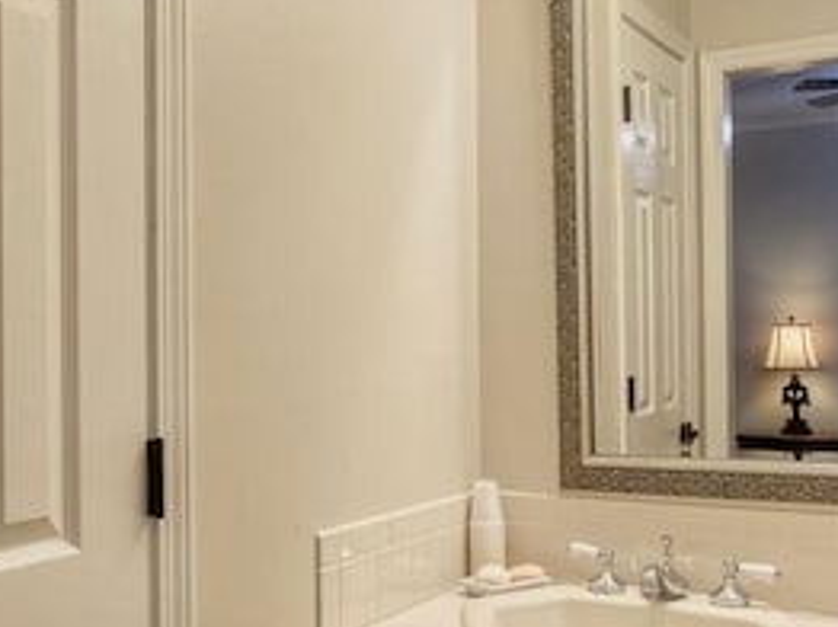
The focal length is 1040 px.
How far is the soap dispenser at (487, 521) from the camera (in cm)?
197.9
